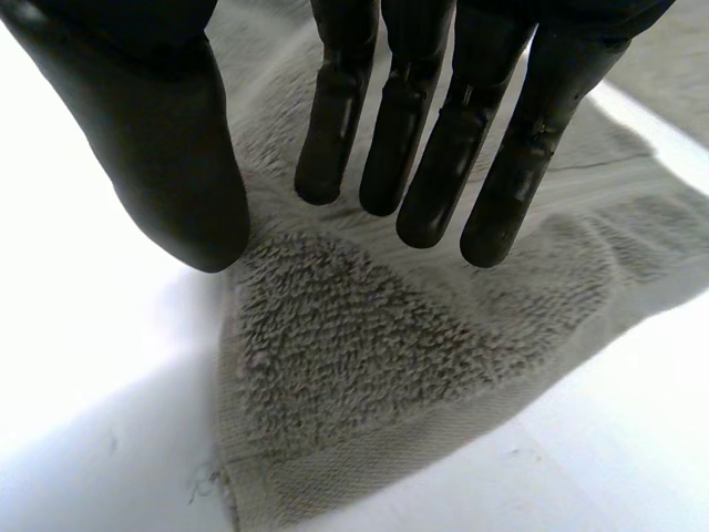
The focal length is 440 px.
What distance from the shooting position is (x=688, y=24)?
0.49 metres
